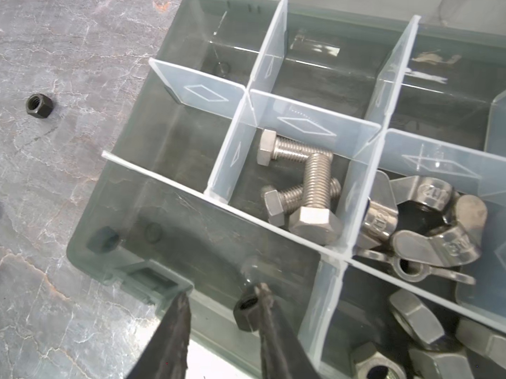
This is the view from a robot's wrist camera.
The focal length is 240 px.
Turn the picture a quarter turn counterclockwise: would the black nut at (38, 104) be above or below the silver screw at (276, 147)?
below
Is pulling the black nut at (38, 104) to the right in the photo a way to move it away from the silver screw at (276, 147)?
no
